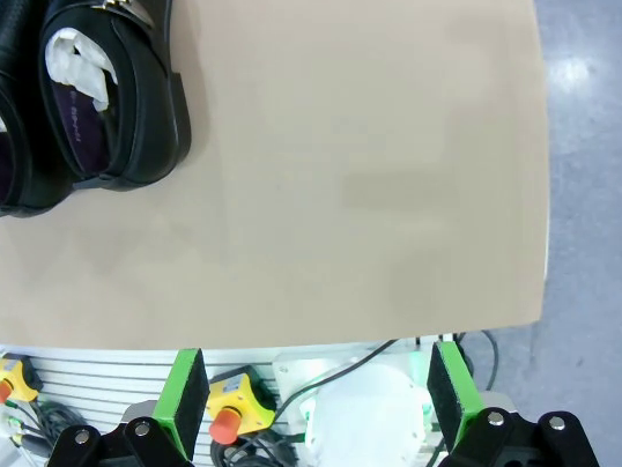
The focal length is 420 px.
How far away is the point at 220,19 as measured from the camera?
0.28 metres

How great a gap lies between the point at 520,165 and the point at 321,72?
0.17 meters

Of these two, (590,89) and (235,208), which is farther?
(590,89)

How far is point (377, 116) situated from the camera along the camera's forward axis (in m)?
0.30

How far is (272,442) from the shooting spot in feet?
1.97

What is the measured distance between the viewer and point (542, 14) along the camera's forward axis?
37.95 inches

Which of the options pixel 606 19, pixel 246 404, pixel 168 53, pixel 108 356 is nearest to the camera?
pixel 168 53

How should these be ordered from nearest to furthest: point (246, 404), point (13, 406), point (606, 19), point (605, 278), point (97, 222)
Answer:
point (97, 222) → point (246, 404) → point (13, 406) → point (606, 19) → point (605, 278)

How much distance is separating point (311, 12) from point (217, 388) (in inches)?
18.86

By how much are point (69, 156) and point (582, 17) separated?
132.6 cm

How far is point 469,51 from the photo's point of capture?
269 millimetres

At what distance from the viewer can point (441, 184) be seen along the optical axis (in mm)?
309

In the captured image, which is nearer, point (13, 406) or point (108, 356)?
point (108, 356)

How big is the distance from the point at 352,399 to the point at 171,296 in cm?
26.2

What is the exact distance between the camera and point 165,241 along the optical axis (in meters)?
0.36

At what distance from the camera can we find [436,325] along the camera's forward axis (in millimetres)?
355

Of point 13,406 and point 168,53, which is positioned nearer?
point 168,53

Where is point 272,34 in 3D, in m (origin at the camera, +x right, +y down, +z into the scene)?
(-0.028, -0.146, 0.283)

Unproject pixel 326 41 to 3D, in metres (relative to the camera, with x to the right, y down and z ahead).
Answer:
(0.011, -0.139, 0.281)

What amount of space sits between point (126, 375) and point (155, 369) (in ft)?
0.22

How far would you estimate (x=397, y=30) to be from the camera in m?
0.27

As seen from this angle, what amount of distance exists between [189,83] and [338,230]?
16.7cm

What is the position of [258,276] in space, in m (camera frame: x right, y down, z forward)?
(-0.046, 0.037, 0.360)
